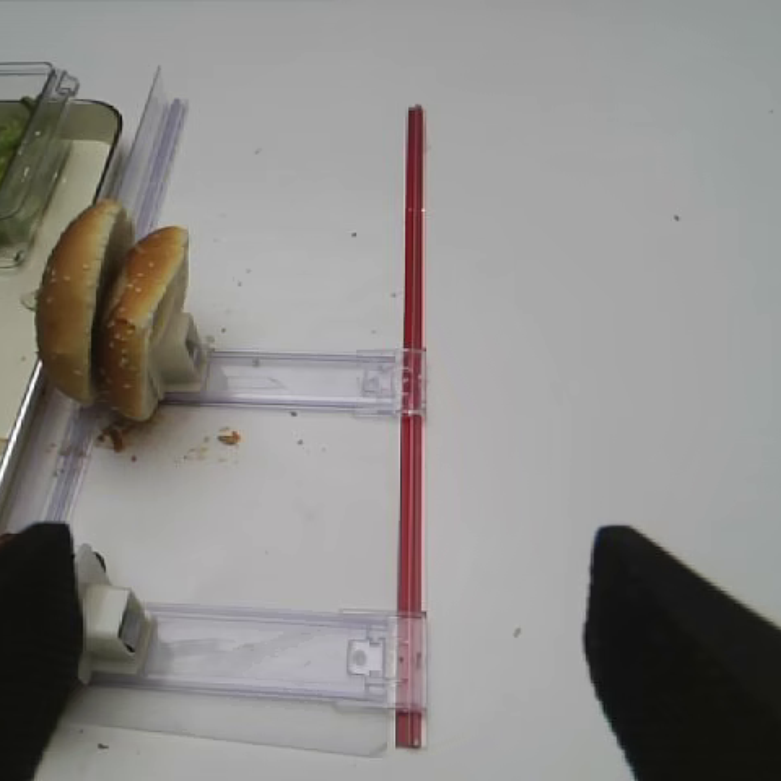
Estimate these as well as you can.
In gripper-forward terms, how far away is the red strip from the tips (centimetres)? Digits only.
24.5

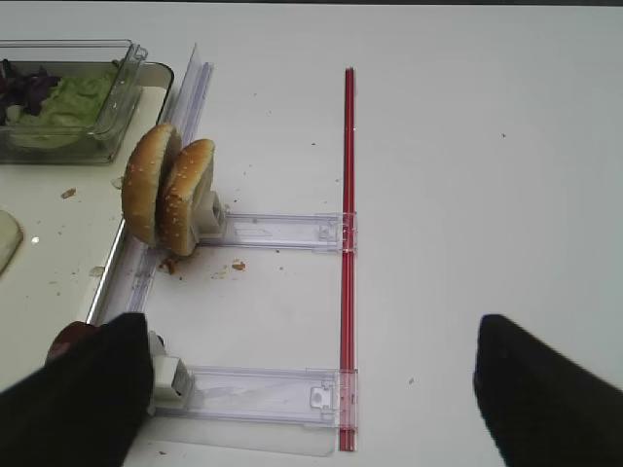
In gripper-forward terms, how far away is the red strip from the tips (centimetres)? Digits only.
18.6

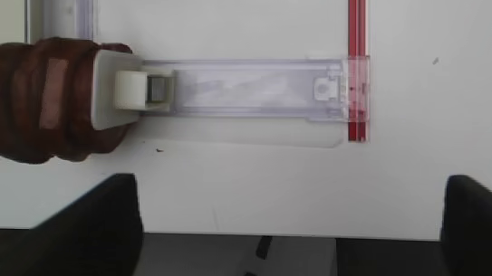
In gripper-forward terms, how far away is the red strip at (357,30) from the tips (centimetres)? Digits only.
15.0

